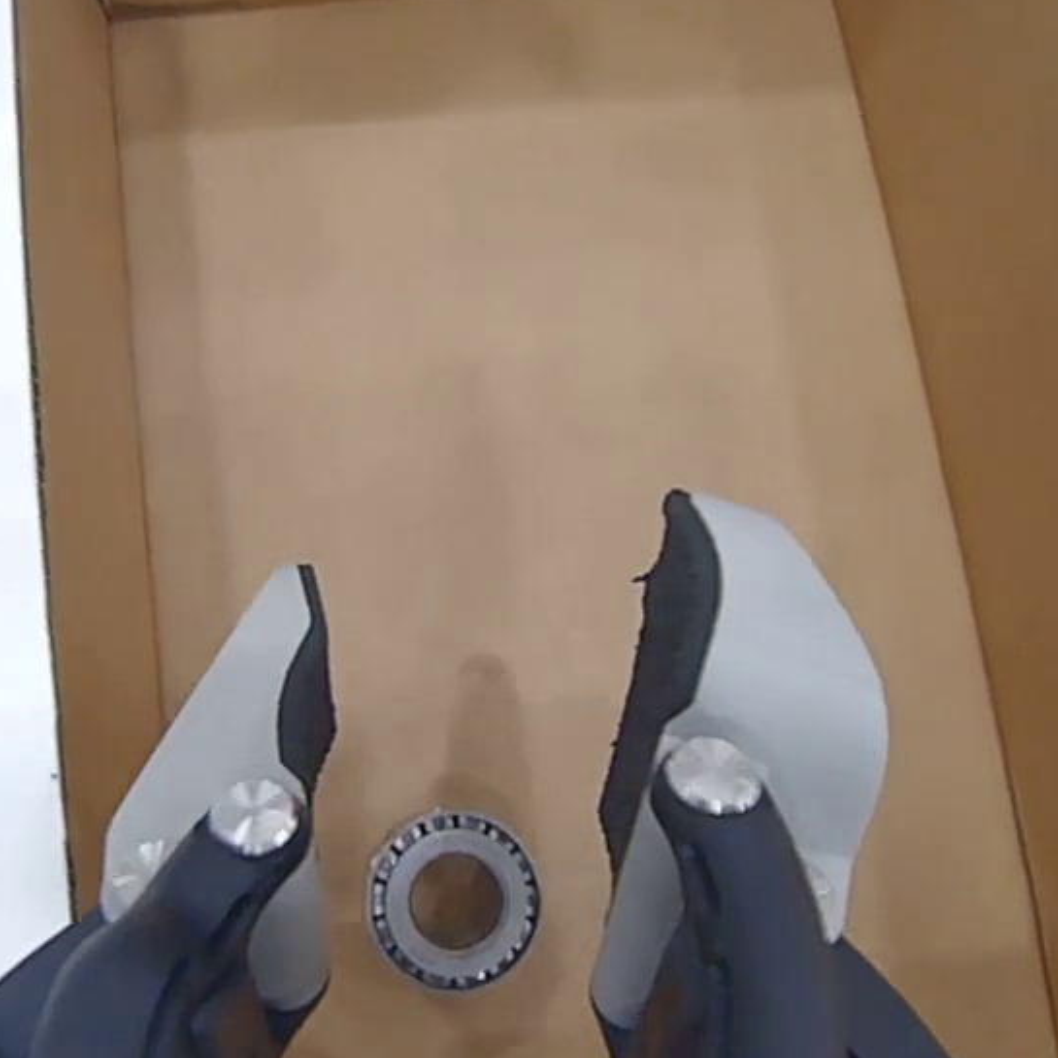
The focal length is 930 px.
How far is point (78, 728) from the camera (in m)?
0.16
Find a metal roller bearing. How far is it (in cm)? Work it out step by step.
Pixel: (455, 886)
Edges: (447, 988), (461, 812)
Span in pixels = sqrt((461 - 447)**2 + (988 - 812)**2) = 177 px
Actual span ~ 3.5 cm
Depth = focal length * actual span / span in pixels = 930 * 3.5 / 177 = 18.4 cm
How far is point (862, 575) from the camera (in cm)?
22.4
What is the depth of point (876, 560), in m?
0.23
